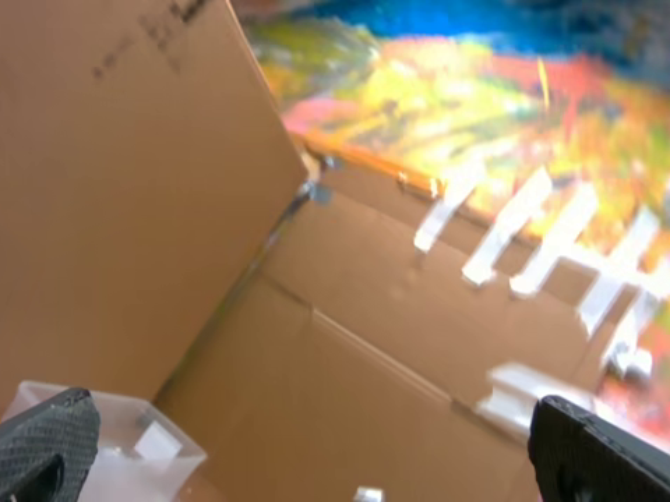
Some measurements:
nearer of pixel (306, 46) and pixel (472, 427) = pixel (472, 427)
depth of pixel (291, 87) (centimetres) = 136
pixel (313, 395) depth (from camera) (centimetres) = 103
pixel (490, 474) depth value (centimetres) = 90
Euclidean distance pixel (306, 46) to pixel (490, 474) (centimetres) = 126
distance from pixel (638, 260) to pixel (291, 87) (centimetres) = 101
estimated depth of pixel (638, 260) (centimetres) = 98
